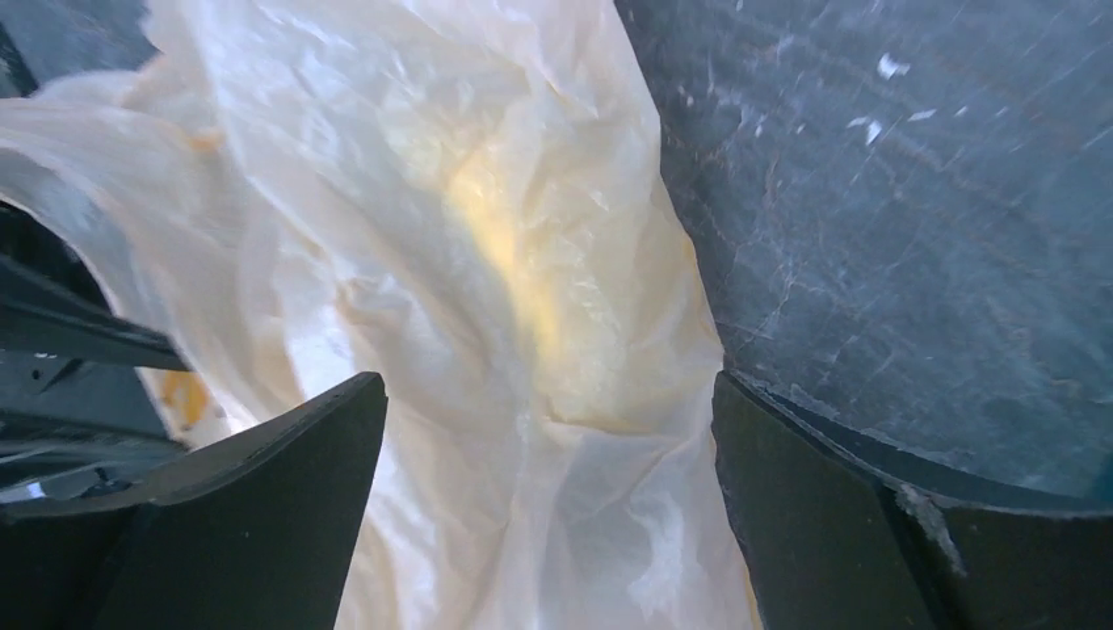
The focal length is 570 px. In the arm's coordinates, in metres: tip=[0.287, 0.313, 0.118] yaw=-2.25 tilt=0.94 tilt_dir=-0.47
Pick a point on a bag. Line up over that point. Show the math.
Bag: at (353, 196)
Going straight down, the gripper lands at: (616, 363)
Gap right in the picture ≈ -0.074 m
Gap up in the picture ≈ 0.058 m
Picture right, in the arm's axes = (cos(yaw), sin(yaw)) = (cos(-2.25), sin(-2.25)) = (-0.628, -0.778)
Picture up, in the arm's axes = (-sin(yaw), cos(yaw)) = (0.778, -0.628)
Move = gap right × picture right + gap up × picture up = -0.074 × (-0.628, -0.778) + 0.058 × (0.778, -0.628) = (0.092, 0.021) m
New position = tip + move = (0.287, 0.313) + (0.092, 0.021) = (0.379, 0.334) m
Length of the move = √(0.092² + 0.021²) = 0.094 m
Already lined up (within 0.02 m)? 0.094 ≥ 0.02, so no
